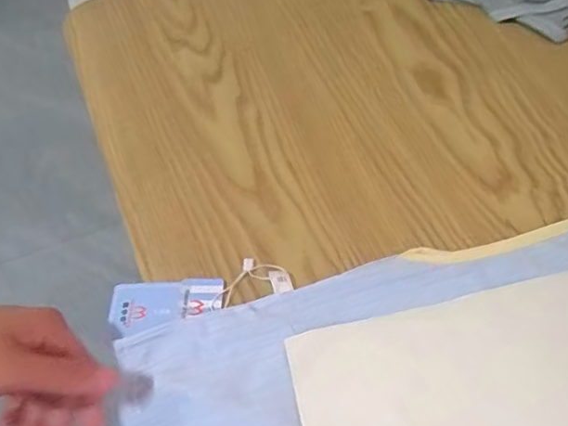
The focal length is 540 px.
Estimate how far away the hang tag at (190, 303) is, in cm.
37.4
